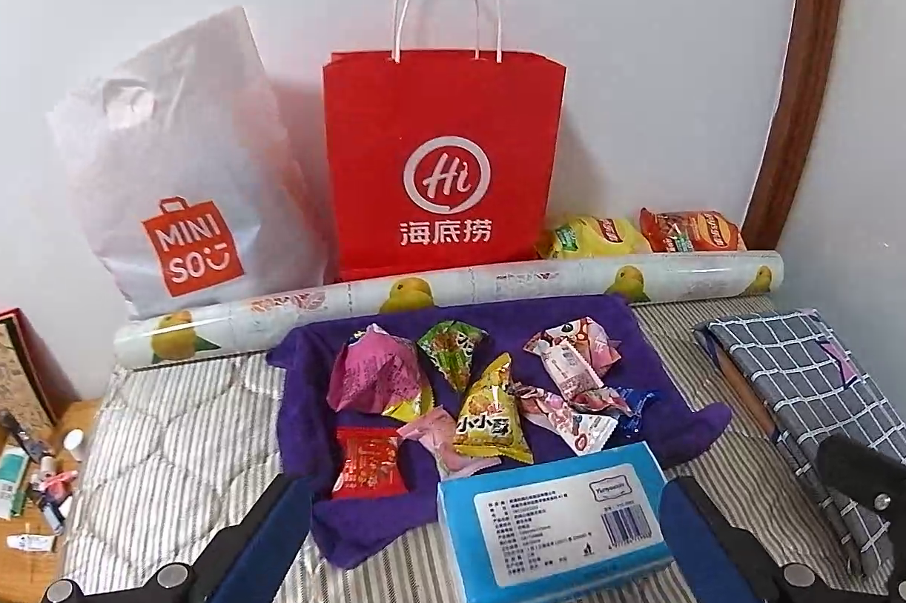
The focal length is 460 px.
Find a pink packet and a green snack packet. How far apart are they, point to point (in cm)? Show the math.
Pink packet: at (375, 375), depth ~ 35.5 cm
Green snack packet: at (449, 342), depth ~ 40.2 cm
Offset across the image ~ 6.2 cm
Depth offset = 40.2 - 35.5 = 4.7 cm
Total distance = sqrt(offset across the image**2 + depth offset**2) = sqrt(6.2**2 + 4.7**2) = 7.8 cm
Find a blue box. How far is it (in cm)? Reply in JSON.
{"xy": [536, 536], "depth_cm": 26.2}
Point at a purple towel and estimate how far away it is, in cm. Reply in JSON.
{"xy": [351, 530], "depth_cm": 29.2}
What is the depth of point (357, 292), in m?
0.427
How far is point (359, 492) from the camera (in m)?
0.310
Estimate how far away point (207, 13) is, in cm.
31.5
